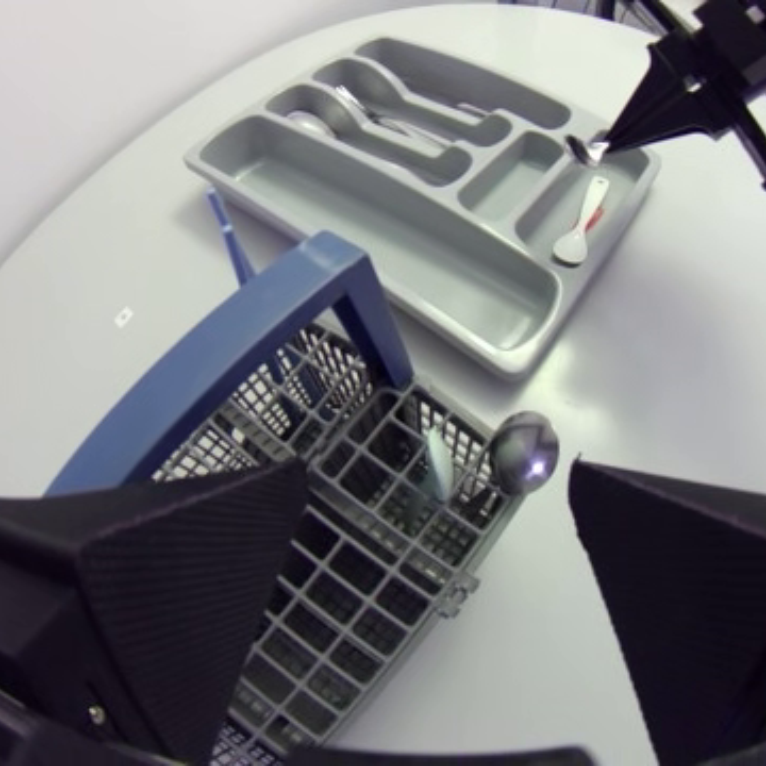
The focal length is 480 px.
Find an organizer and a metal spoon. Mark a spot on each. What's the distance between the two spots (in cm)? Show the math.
Organizer: at (464, 177), depth: about 36.3 cm
Metal spoon: at (526, 447), depth: about 16.3 cm
Offset across the image: about 16.8 cm
Depth offset = 36.3 - 16.3 = 20.0 cm
Total distance = sqrt(offset across the image^2 + depth offset^2) = sqrt(16.8^2 + 20.0^2) = 26.1 cm
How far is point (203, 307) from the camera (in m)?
0.363
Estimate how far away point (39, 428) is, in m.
0.308
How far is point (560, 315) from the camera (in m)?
0.314
